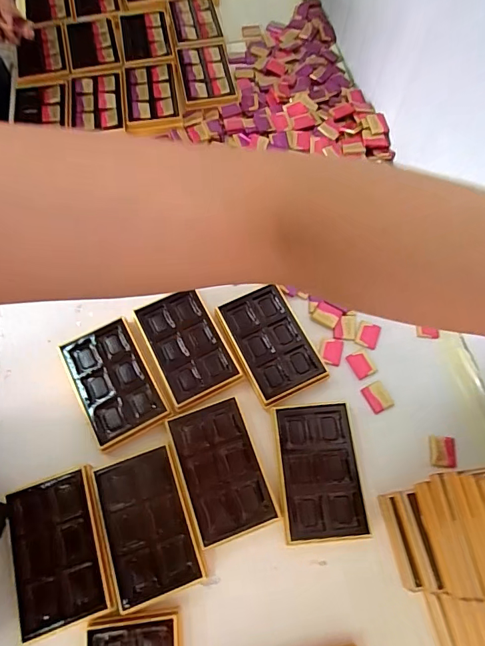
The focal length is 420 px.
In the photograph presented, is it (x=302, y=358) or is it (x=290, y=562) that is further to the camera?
(x=302, y=358)

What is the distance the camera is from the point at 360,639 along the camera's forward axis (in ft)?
1.605

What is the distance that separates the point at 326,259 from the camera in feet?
0.639

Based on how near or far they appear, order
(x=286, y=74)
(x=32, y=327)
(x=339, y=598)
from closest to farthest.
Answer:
(x=339, y=598) → (x=32, y=327) → (x=286, y=74)

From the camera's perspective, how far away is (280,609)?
0.502 metres

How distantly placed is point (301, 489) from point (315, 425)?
8.4 centimetres

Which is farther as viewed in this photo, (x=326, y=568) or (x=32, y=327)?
(x=32, y=327)

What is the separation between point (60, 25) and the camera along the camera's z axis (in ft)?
3.139

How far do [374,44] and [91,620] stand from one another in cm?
103.6

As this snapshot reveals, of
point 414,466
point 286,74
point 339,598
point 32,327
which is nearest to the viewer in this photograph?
point 339,598

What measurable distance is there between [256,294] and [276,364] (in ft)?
0.378

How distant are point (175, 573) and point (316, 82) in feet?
2.962

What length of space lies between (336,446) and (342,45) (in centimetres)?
86.9

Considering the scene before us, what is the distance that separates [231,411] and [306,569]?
0.212 metres

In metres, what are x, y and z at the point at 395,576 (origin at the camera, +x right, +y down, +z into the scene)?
(0.184, 0.306, 0.502)

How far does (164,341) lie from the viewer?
60.8 centimetres

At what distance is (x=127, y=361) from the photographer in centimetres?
59.6

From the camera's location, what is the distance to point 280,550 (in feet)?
1.713

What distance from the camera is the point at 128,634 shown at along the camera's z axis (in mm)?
464

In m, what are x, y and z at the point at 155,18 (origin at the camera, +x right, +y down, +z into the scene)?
(-0.195, -0.681, 0.932)

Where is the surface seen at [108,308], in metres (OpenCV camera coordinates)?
(-0.215, -0.024, 0.670)

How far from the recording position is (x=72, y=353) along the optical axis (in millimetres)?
605

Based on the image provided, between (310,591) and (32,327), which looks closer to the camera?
(310,591)
